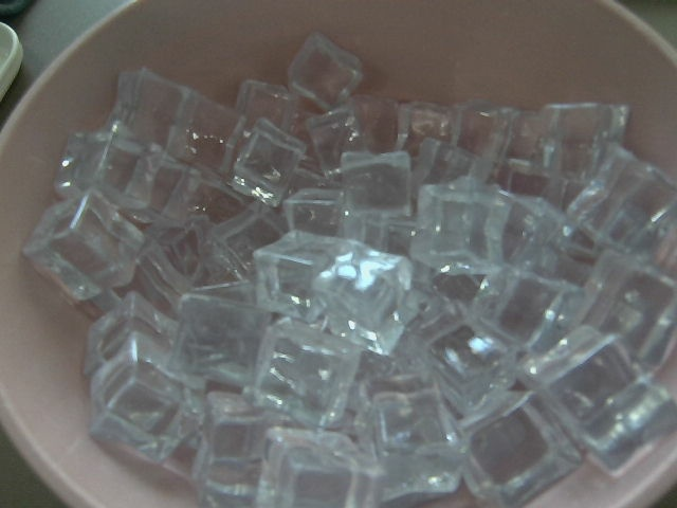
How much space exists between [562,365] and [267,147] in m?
0.126

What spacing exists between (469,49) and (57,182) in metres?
0.157

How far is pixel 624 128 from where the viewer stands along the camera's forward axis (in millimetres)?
156

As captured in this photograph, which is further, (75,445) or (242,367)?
(242,367)

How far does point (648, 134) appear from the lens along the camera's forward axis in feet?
0.494

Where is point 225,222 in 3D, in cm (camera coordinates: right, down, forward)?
(-4.4, -1.3, 19.1)

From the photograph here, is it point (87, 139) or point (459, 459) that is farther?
point (87, 139)

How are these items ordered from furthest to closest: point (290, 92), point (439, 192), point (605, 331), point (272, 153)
point (290, 92)
point (272, 153)
point (439, 192)
point (605, 331)

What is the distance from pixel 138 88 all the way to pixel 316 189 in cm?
7.3

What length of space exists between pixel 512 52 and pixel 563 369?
0.125 metres

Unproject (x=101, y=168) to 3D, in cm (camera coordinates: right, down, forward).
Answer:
(-7.7, -2.8, 15.8)

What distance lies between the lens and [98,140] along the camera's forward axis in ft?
0.536

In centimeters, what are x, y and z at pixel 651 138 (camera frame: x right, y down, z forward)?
(9.6, -3.6, 15.0)

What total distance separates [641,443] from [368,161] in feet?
0.374

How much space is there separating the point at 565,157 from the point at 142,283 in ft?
0.480

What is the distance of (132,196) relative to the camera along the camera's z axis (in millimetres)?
164

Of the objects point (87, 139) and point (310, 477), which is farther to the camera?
point (87, 139)

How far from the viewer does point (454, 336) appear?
0.481ft

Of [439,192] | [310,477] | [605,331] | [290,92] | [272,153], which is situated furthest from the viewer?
[290,92]

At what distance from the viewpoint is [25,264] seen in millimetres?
142

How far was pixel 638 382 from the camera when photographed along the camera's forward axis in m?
0.113

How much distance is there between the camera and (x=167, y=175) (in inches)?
7.00

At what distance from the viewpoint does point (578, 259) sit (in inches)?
6.16
